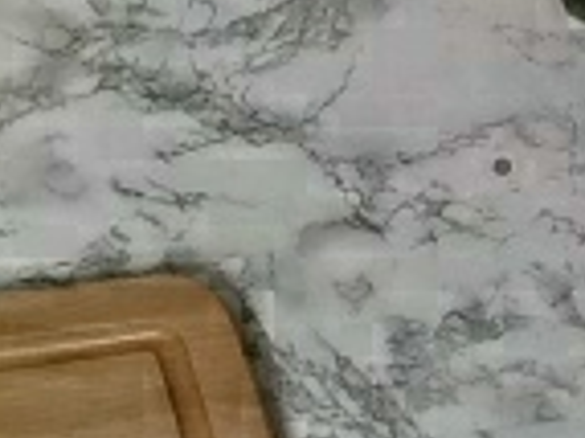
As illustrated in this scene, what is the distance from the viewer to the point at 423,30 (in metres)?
0.431

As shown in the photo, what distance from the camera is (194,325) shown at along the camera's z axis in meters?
0.399

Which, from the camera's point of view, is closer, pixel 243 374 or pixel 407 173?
pixel 243 374

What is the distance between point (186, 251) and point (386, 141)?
2.97 inches

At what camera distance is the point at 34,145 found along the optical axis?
0.434 meters

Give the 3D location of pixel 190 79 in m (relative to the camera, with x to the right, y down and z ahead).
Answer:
(-0.034, -0.046, 0.434)

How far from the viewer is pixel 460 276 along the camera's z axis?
16.28 inches

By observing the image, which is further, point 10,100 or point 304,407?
point 10,100

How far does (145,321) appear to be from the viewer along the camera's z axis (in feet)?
1.314

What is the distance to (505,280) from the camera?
1.353 ft

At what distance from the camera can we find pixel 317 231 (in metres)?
0.420

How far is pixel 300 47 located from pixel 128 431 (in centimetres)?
13.9

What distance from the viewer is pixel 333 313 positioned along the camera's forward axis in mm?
415

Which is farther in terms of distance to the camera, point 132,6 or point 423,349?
point 132,6

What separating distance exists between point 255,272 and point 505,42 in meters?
0.115

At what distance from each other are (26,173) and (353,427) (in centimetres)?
13.6

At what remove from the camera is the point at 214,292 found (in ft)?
1.339

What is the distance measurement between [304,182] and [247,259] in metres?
0.032

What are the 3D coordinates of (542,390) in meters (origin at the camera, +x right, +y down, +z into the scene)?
(0.081, 0.056, 0.404)

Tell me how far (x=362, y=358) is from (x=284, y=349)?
25 mm

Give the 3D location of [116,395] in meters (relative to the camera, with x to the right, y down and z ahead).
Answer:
(-0.053, 0.054, 0.397)
